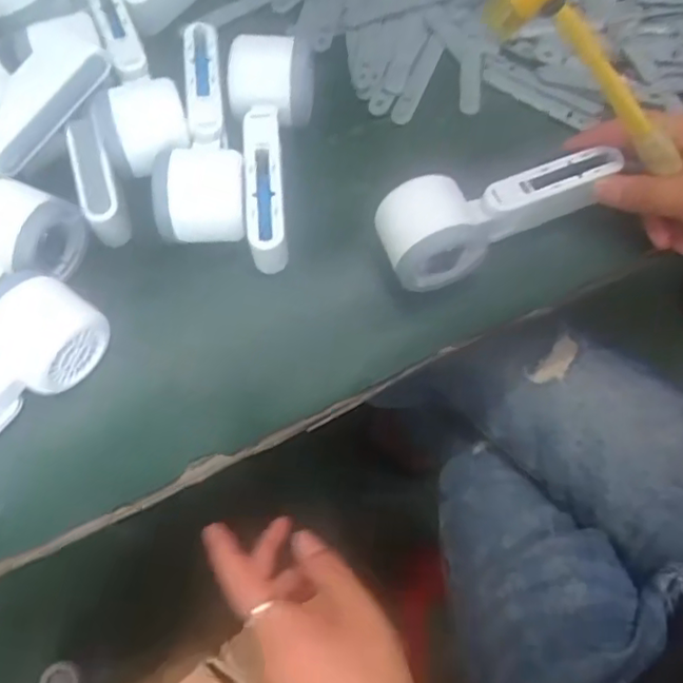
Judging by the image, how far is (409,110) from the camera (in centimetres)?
50.3

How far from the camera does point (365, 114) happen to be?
0.496 m

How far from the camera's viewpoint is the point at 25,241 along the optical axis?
1.301ft

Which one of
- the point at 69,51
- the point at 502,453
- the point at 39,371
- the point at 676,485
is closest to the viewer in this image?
the point at 39,371

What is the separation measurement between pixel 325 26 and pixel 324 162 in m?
0.119

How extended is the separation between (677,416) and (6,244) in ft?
1.584

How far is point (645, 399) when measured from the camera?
1.693 feet

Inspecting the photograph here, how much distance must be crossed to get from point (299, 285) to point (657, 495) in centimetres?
30.1

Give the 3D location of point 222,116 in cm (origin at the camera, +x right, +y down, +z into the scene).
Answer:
(-7.7, -14.6, 43.7)

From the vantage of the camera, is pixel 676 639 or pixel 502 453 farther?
pixel 502 453

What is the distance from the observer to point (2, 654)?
1.028m

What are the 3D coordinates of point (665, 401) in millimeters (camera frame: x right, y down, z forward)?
(249, 46, 518)

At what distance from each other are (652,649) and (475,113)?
0.389m

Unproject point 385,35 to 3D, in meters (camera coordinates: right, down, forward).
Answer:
(0.034, -0.238, 0.523)

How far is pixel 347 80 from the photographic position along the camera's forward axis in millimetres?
499

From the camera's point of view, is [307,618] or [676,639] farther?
[676,639]

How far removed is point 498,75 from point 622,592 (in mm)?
384

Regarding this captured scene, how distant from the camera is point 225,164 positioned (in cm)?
42.8

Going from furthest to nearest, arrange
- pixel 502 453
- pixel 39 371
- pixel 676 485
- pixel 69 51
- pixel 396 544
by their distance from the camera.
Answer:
pixel 396 544 → pixel 502 453 → pixel 676 485 → pixel 69 51 → pixel 39 371

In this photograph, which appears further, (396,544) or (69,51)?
(396,544)

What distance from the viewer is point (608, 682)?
427 mm

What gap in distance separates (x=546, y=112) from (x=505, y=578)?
0.342 meters

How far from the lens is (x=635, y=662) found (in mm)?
436
